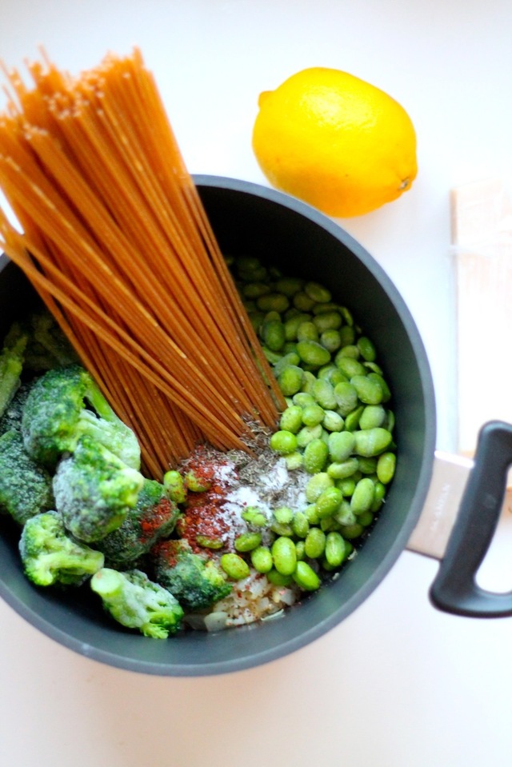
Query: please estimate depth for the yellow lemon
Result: About 53.2 cm from the camera.
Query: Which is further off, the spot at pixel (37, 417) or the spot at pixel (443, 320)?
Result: The spot at pixel (443, 320) is more distant.
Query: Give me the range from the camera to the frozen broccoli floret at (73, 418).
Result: It's roughly 48.5 cm from the lens.
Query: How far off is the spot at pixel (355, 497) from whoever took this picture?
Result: It's roughly 51.6 cm from the lens.
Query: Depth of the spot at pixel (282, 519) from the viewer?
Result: Around 51.6 cm.
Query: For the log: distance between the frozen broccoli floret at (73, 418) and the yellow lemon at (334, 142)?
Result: roughly 18.6 cm
